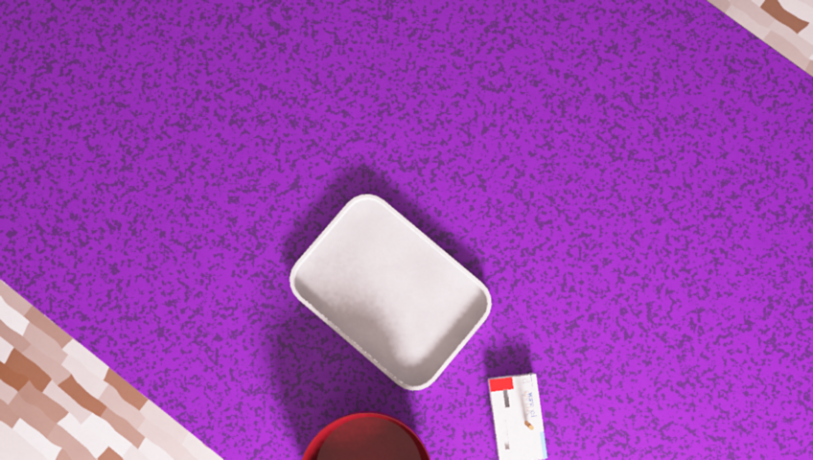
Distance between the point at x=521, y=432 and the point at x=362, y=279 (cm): 25
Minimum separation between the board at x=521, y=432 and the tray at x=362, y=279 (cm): 5
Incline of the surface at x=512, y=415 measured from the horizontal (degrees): 0
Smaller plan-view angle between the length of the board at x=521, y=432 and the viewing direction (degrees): 6
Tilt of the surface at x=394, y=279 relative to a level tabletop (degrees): 0
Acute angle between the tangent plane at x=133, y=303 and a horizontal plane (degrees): 0
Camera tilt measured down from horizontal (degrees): 84
